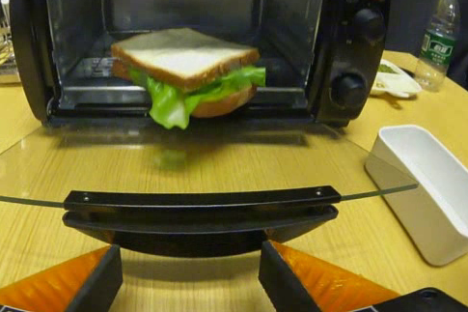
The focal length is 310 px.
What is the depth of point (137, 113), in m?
0.27
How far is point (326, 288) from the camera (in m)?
0.09
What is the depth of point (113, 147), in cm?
26.9
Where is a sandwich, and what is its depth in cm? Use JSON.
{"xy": [193, 69], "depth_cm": 22.7}
